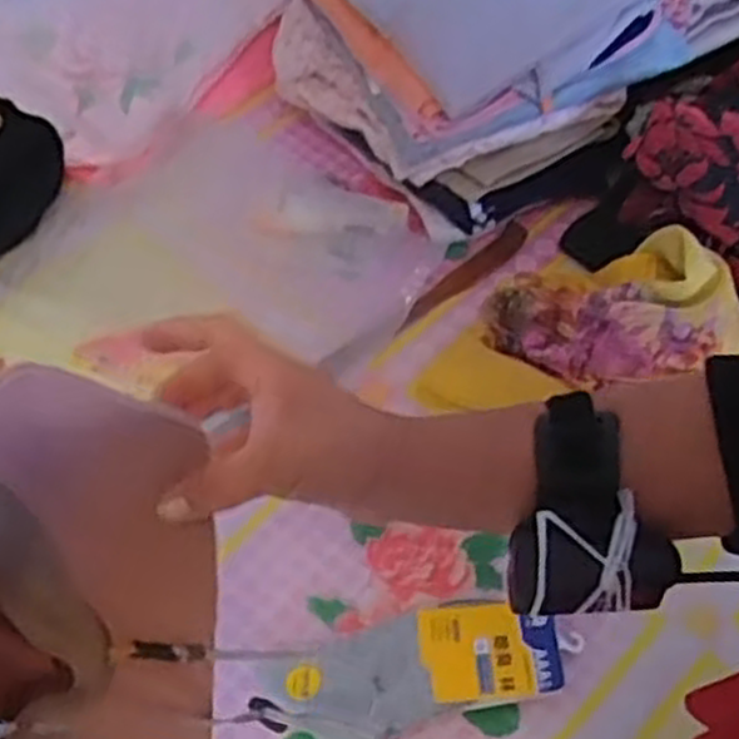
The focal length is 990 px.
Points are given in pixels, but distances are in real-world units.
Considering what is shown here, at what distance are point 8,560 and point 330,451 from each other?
134 millimetres

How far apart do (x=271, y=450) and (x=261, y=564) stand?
34.7 centimetres

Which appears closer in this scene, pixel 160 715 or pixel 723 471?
pixel 723 471

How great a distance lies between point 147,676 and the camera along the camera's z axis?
479 mm

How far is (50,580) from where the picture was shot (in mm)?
423

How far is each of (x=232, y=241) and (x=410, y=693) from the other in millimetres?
463

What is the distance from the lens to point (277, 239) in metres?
0.935

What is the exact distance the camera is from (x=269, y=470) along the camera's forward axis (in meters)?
0.437

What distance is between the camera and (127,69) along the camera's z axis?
1096mm

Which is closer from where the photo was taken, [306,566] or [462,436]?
[462,436]

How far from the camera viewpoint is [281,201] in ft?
3.070

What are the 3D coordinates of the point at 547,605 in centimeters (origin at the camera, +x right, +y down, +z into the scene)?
(7.6, 10.1, 41.2)

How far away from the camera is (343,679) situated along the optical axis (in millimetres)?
665

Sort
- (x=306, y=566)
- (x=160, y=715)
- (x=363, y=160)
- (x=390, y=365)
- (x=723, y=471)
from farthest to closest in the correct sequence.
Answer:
(x=363, y=160), (x=390, y=365), (x=306, y=566), (x=160, y=715), (x=723, y=471)

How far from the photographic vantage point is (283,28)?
1015 mm

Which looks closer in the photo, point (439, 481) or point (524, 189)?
point (439, 481)

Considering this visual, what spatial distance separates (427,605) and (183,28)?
712 millimetres

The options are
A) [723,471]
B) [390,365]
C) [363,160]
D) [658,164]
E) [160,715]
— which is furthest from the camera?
[363,160]

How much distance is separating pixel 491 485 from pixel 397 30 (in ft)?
2.085

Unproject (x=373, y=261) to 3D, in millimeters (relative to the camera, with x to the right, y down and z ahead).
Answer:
(6, -94, 912)

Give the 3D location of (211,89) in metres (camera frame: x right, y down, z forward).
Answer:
(-0.160, -0.288, 1.119)

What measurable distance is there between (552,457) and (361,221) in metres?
0.535

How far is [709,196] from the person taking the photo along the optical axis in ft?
2.603
